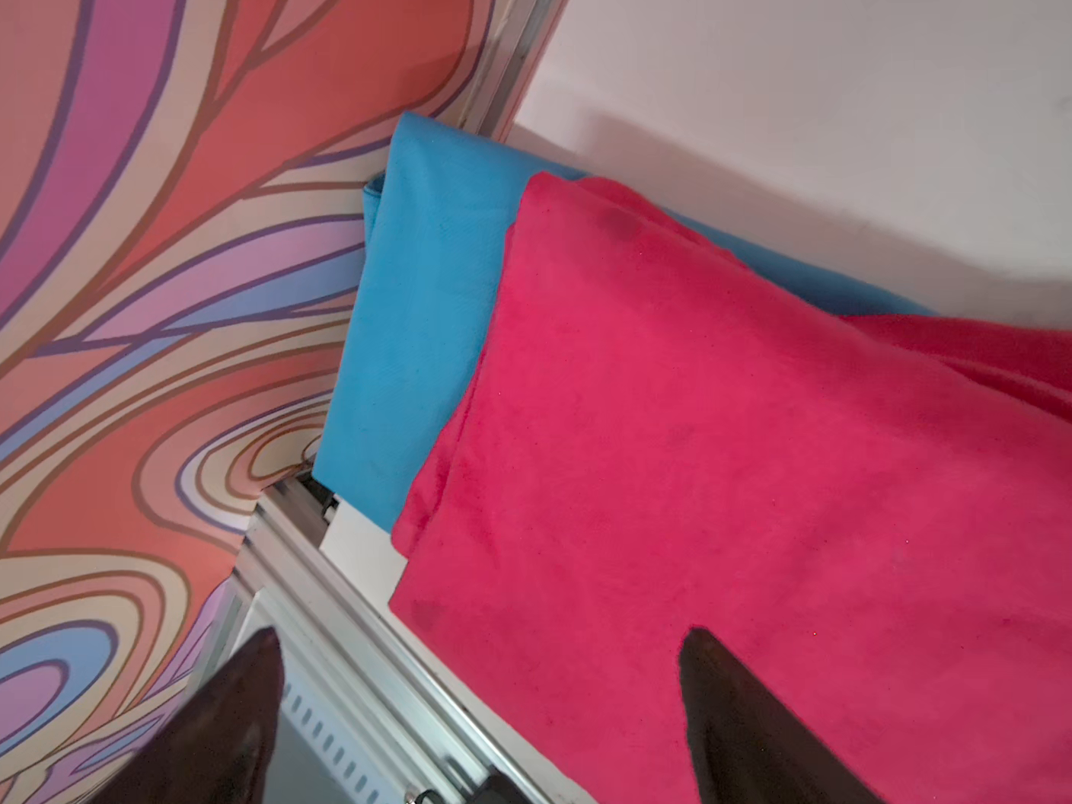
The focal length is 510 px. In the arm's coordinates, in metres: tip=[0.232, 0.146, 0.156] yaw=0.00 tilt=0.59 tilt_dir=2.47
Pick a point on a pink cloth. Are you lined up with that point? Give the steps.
Pink cloth: pixel (910, 499)
Going straight down, the gripper lands at: (614, 478)
Offset right in the image ≈ 0.088 m
Offset up in the image ≈ 0.009 m (measured in the arm's xy plane; from this camera angle, the point appears below the landing spot)
Image right, in the arm's axes = (cos(yaw), sin(yaw)) = (cos(0.00), sin(0.00)) = (1.000, 0.000)
Image up, in the arm's axes = (-sin(yaw), cos(yaw)) = (0.000, 1.000)
Move = offset right · image right + offset up · image up = 0.088 · (1.000, 0.000) + 0.009 · (0.000, 1.000) = (0.088, 0.009) m
Goal = tip + move = (0.232, 0.146) + (0.088, 0.009) = (0.320, 0.155) m
Length of the move = √(0.088² + 0.009²) = 0.088 m
Lined up (within 0.02 m)? 0.088 ≥ 0.02, so no
